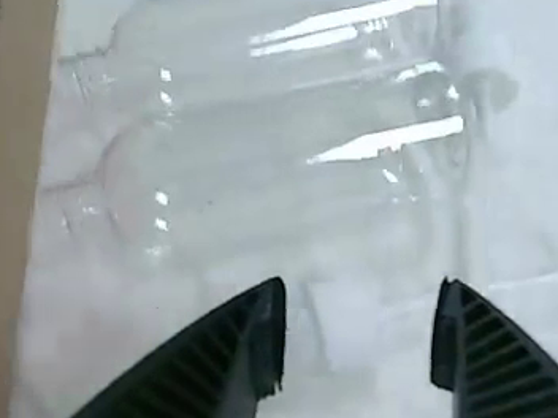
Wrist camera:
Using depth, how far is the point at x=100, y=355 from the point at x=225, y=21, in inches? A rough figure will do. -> It comes to 5 in.
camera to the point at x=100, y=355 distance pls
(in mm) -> 193 mm, roughly.
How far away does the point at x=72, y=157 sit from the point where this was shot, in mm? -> Close to 227 mm.
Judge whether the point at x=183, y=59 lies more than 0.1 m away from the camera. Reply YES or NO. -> YES
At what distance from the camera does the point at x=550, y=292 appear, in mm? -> Somewhere near 203 mm.
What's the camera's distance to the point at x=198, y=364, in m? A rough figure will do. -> About 0.11 m from the camera.
